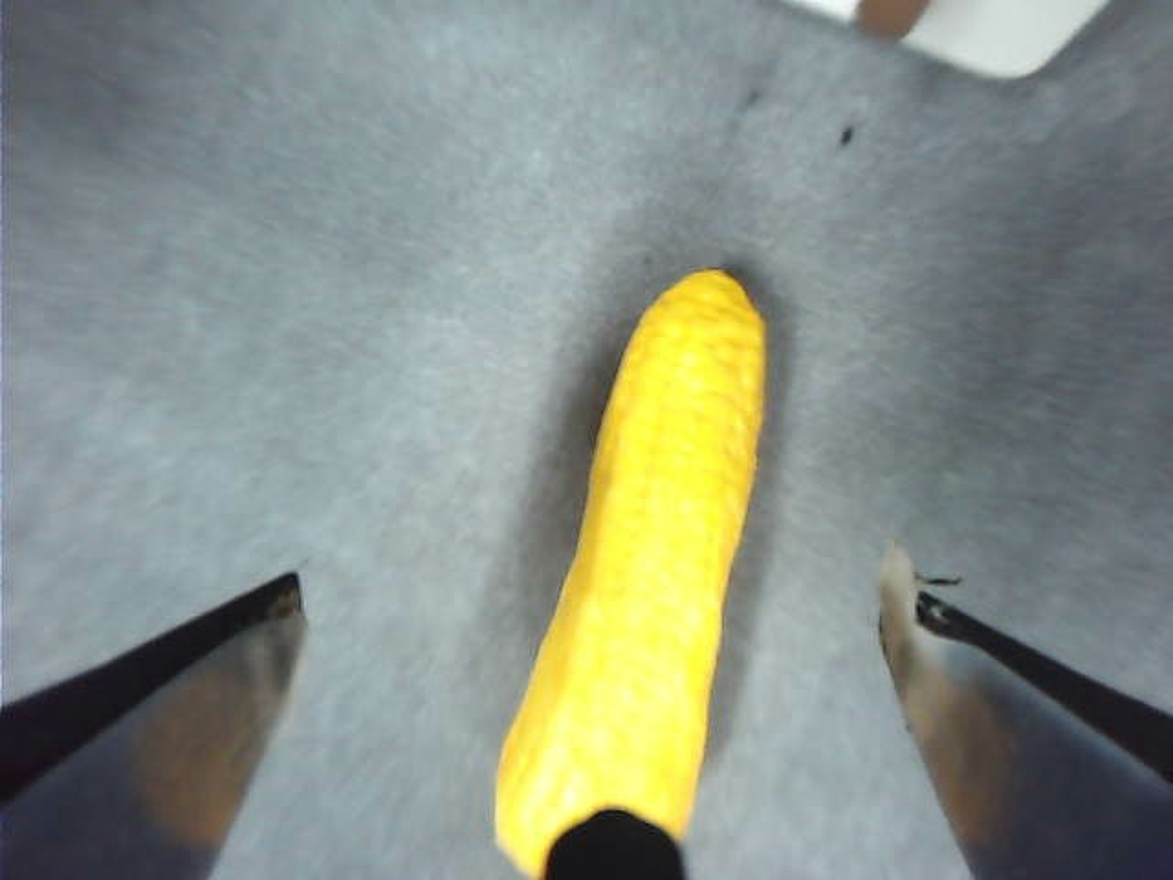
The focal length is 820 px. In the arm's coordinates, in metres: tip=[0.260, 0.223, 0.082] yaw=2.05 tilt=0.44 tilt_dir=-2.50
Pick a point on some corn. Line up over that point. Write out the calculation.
Corn: at (660, 585)
Going straight down, the gripper lands at: (611, 575)
Error right in the image ~ 0.009 m
Error up in the image ~ -0.001 m
Image right, in the arm's axes = (cos(yaw), sin(yaw)) = (cos(2.05), sin(2.05)) = (-0.461, 0.887)
Image up, in the arm's axes = (-sin(yaw), cos(yaw)) = (-0.887, -0.461)
Move = error right * image right + error up * image up = 0.009 * (-0.461, 0.887) + (-0.001) * (-0.887, -0.461) = (-0.003, 0.008) m
Target = tip + move = (0.260, 0.223) + (-0.003, 0.008) = (0.257, 0.231) m
Distance to move = sqrt((-0.003)**2 + 0.008**2) = 0.009 m
Lined up before the move (within 0.02 m)? 0.009 < 0.02, so yes
